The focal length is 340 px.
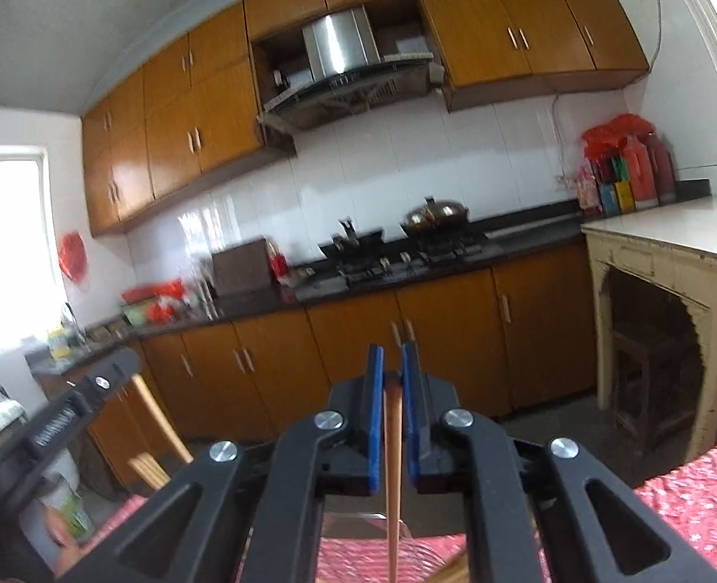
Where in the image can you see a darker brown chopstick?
(393, 463)

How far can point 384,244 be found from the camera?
171.3cm

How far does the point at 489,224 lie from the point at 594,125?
86.4cm

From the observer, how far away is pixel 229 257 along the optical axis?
194.5cm

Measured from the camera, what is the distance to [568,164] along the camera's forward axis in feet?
4.80

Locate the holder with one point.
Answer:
(354, 530)

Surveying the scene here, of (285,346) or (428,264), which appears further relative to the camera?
(285,346)

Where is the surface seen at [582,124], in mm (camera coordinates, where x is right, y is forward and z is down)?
(1198, 1386, -895)

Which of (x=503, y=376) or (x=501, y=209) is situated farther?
(x=501, y=209)

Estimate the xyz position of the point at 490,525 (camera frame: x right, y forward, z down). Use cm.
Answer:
(2.2, 4.7, 4.2)

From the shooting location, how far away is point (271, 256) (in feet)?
6.23

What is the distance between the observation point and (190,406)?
166.2 centimetres

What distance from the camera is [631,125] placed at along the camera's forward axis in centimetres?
114.7

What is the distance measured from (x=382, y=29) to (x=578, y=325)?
181.2 cm

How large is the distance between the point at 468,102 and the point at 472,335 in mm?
1107

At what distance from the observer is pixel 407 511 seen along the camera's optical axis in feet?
3.21

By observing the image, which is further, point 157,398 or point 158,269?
point 158,269

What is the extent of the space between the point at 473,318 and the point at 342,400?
3.969 feet

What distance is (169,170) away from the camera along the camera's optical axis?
1582mm
